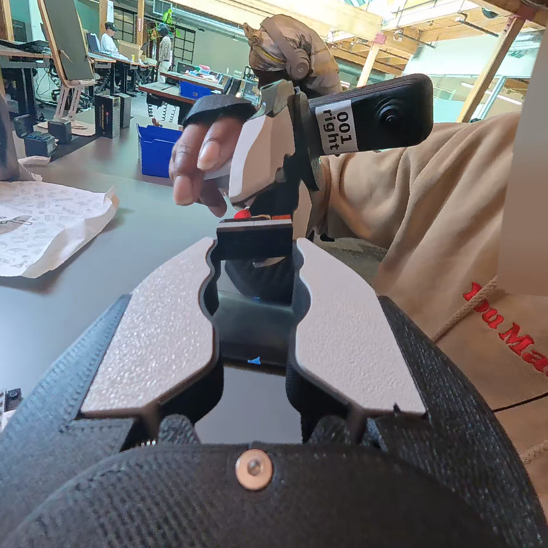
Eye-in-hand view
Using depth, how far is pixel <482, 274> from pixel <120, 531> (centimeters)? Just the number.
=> 32.2
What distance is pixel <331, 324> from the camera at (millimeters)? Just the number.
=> 86
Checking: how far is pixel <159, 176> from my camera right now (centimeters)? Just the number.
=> 83.1
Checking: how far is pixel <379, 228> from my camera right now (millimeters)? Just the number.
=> 418
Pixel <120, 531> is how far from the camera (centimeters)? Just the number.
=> 4.4
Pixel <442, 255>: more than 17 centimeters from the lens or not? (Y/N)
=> Y
